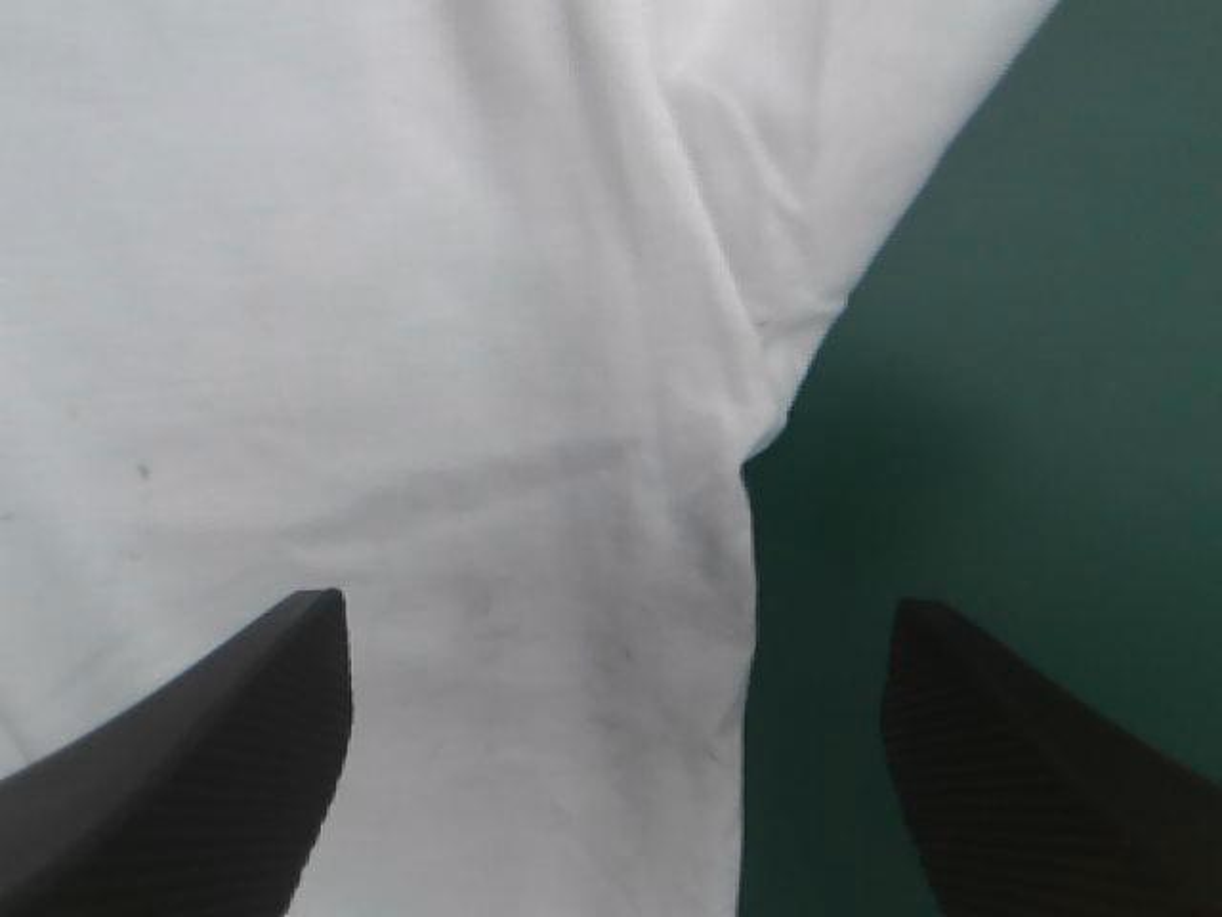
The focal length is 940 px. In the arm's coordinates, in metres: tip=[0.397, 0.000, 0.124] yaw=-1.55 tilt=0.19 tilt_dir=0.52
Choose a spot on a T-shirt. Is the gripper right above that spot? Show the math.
T-shirt: at (422, 306)
Spot straight below the gripper: (638, 555)
Offset right in the image ~ -0.036 m
Offset up in the image ~ 0.042 m
Image right, in the arm's axes = (cos(yaw), sin(yaw)) = (cos(-1.55), sin(-1.55)) = (0.021, -1.000)
Image up, in the arm's axes = (-sin(yaw), cos(yaw)) = (1.000, 0.021)
Move = offset right * image right + offset up * image up = -0.036 * (0.021, -1.000) + 0.042 * (1.000, 0.021) = (0.041, 0.037) m
New position = tip + move = (0.397, 0.000) + (0.041, 0.037) = (0.438, 0.037) m
Distance to move = sqrt(0.041**2 + 0.037**2) = 0.055 m
Lined up (within 0.02 m)? 0.055 >= 0.02, so no
